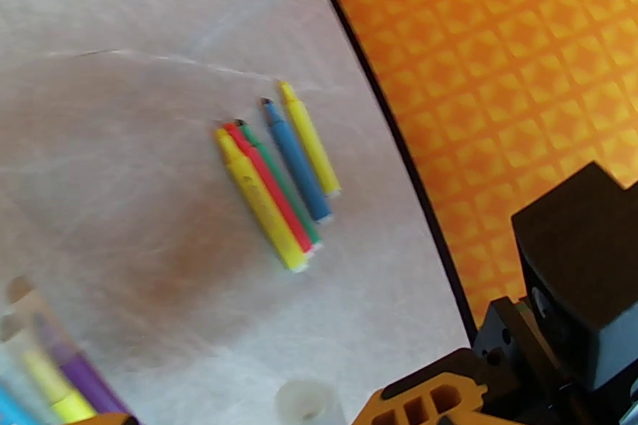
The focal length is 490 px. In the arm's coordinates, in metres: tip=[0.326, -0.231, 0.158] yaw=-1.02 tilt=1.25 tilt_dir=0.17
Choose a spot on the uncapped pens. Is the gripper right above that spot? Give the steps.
Uncapped pens: pixel (274, 187)
Going straight down, the gripper lands at: (8, 423)
Offset right in the image ≈ 0.165 m
Offset up in the image ≈ 0.200 m
Image right, in the arm's axes = (cos(yaw), sin(yaw)) = (cos(-1.02), sin(-1.02)) = (0.523, -0.852)
Image up, in the arm's axes = (-sin(yaw), cos(yaw)) = (0.852, 0.523)
Move = offset right * image right + offset up * image up = 0.165 * (0.523, -0.852) + 0.200 * (0.852, 0.523) = (0.257, -0.036) m
New position = tip + move = (0.326, -0.231) + (0.257, -0.036) = (0.583, -0.267) m
Distance to move = sqrt(0.257^2 + (-0.036)^2) = 0.260 m
Lined up (within 0.02 m)? 0.260 >= 0.02, so no
